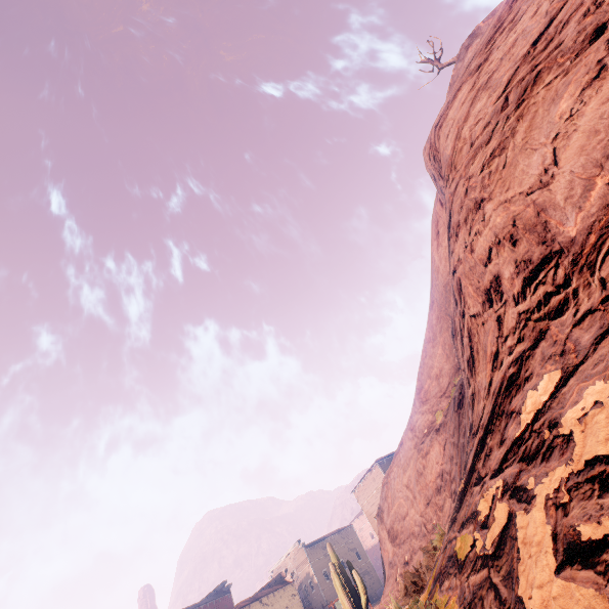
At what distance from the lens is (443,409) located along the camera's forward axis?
16109 millimetres

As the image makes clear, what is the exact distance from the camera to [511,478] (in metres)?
2.55

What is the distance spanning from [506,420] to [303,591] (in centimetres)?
7186

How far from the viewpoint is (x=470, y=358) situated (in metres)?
5.36

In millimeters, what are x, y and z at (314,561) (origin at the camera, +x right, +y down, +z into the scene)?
(1988, 43685, 56805)

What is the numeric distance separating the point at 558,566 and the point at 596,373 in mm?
1163

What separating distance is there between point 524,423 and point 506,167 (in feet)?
11.4

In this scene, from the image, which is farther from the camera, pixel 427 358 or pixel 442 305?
pixel 427 358

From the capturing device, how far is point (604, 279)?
8.39ft

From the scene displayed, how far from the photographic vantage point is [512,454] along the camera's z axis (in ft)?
9.08

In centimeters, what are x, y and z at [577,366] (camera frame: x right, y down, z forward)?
(198, 45, 235)

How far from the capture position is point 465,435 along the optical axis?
410 inches

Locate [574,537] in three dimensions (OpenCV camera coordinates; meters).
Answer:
(1.29, 1.10, 1.56)

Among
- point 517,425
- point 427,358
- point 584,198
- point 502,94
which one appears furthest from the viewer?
point 427,358

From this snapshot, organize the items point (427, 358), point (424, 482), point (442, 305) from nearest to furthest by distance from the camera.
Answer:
point (424, 482)
point (442, 305)
point (427, 358)

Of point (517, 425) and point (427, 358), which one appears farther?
point (427, 358)

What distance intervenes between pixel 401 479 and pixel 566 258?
61.9ft

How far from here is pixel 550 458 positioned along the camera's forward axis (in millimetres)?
2122

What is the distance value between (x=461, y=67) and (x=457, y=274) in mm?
21559

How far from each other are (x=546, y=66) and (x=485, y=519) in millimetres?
5538

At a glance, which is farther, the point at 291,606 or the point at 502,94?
the point at 291,606

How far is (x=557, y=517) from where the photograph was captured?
1766mm

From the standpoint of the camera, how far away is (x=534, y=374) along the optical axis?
9.95 ft
